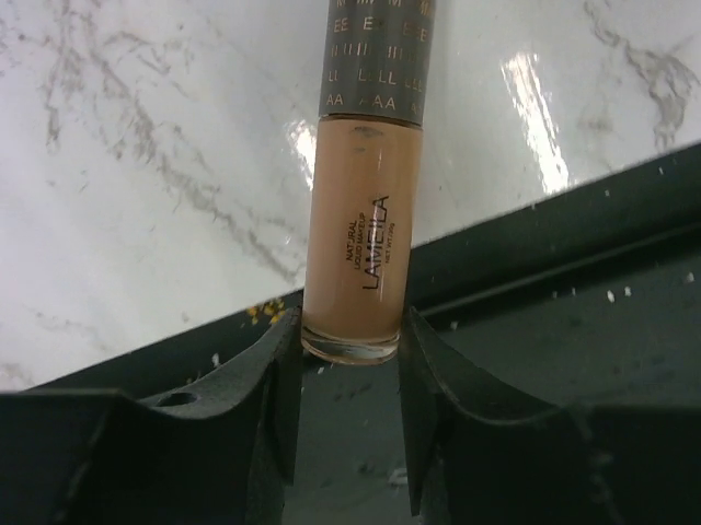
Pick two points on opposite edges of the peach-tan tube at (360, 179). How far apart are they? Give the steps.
True size ≈ 3.1 cm
Edges: (314, 175), (415, 184)
Size in the image = √((415 − 314)² + (184 − 175)²) = 101 px
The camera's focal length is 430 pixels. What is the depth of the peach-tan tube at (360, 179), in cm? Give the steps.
Depth = focal length × true size / size in the image = 430 × 3.1 / 101 = 13.2 cm
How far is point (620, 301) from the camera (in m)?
0.156
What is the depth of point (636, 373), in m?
0.163
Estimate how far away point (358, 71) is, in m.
0.122
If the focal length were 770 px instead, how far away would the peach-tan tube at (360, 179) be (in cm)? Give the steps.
Depth = focal length × true size / size in the image = 770 × 3.1 / 101 = 23.6 cm
